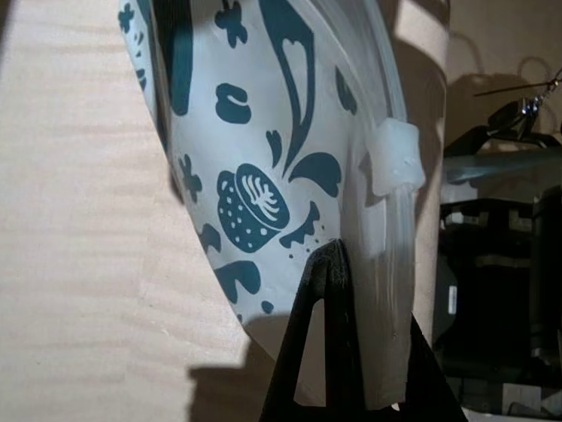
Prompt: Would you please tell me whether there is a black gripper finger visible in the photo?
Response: Yes, there is.

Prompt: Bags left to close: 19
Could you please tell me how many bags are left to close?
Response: There are 19 bags left to close.

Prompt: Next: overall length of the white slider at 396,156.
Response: Approximately 1.2cm.

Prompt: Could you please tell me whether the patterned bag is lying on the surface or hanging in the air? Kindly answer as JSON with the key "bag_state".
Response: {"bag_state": "lying on the surface"}

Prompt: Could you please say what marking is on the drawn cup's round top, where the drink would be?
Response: A white leaf-like design

